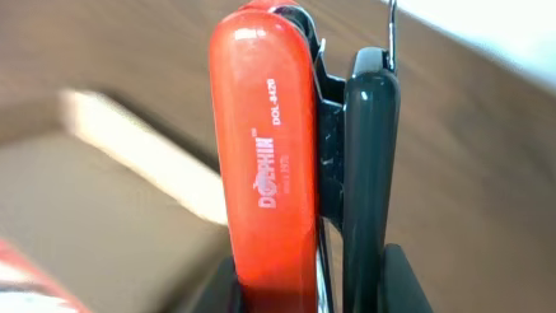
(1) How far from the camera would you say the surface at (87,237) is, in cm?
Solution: 37.0 centimetres from the camera.
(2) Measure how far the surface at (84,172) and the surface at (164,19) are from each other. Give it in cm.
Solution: 17.7 centimetres
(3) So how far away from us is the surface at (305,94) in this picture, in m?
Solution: Maybe 0.062 metres.
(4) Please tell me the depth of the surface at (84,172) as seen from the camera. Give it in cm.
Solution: 40.4 centimetres, roughly.
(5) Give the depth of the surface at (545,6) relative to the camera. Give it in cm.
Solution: It's 32.4 centimetres away.
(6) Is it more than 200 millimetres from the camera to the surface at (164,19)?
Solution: Yes.
